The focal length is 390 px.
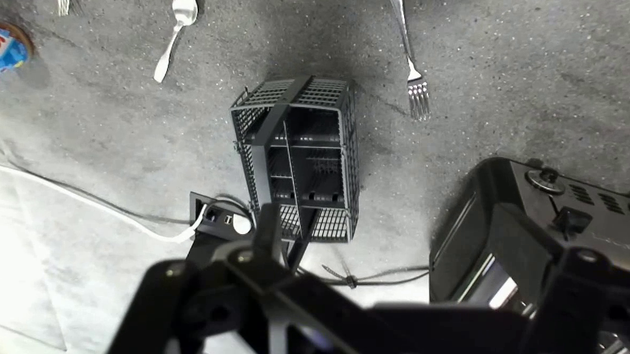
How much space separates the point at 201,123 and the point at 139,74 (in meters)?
0.129

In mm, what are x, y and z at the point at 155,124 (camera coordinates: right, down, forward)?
(-291, -96, 709)

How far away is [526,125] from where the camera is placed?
54.9cm

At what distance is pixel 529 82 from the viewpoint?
51.7cm

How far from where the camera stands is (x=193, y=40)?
23.58 inches

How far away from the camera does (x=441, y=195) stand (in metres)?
0.648

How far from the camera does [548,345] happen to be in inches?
2.91

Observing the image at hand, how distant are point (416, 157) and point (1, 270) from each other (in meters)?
1.268

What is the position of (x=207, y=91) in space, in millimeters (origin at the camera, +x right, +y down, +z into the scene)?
(-178, -142, 644)

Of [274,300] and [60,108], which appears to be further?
[60,108]

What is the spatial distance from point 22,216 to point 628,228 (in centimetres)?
122.9

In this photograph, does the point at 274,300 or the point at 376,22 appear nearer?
the point at 274,300

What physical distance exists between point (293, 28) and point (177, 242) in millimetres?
561

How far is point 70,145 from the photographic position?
79.4cm

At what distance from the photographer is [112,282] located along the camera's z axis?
104.6 cm

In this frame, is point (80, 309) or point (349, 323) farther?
point (80, 309)

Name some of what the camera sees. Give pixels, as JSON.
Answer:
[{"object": "basket", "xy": [313, 156]}]

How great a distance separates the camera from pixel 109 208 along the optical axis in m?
0.871
